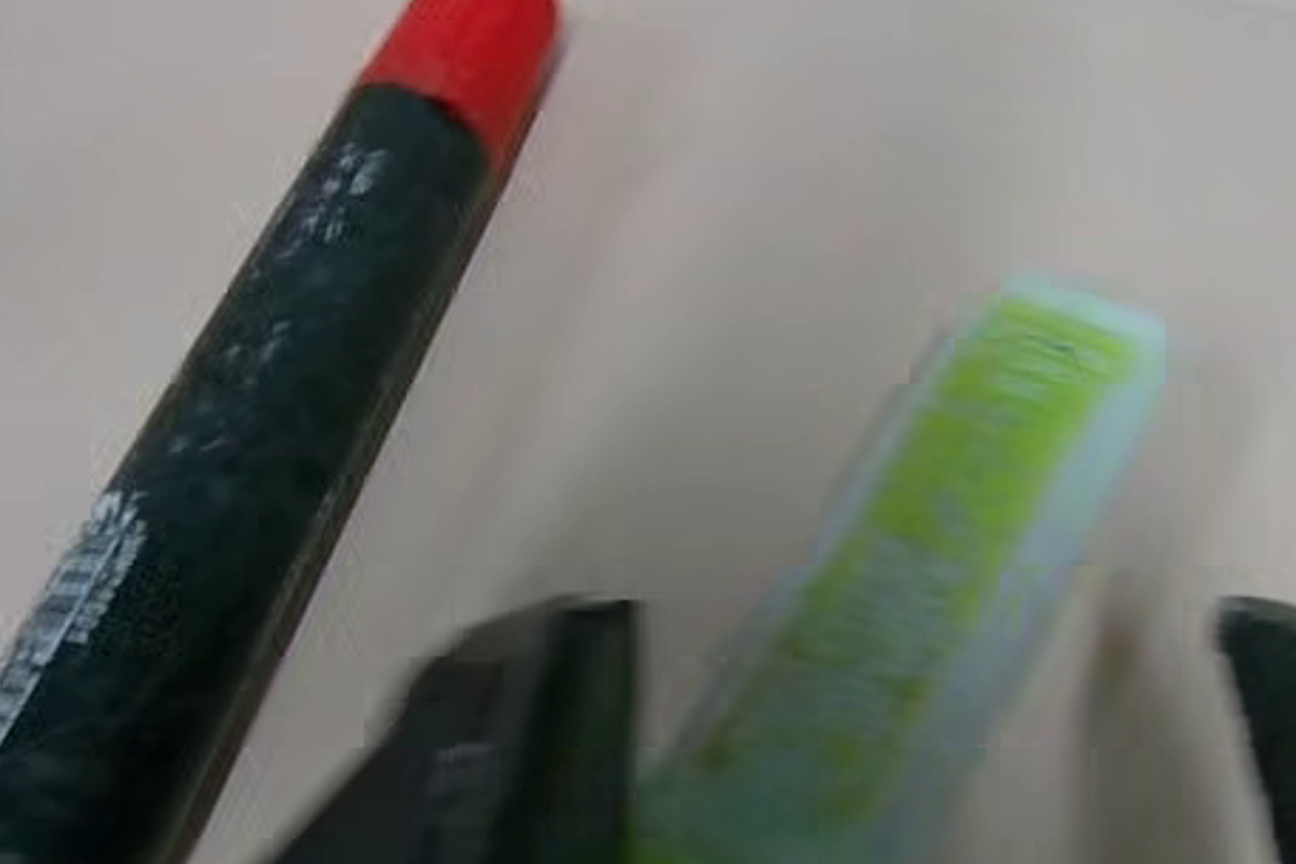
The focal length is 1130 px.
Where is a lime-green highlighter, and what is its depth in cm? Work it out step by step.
Location: (797, 811)
Endpoints: (714, 684), (953, 803)
Size in pixels = √((953 - 714)² + (803 - 684)²) = 267 px
Actual size ≈ 2.5 cm
Depth = focal length × actual size / size in pixels = 1130 × 2.5 / 267 = 10.6 cm
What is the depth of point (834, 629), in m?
0.11
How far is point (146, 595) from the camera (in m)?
0.10
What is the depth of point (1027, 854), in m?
0.11
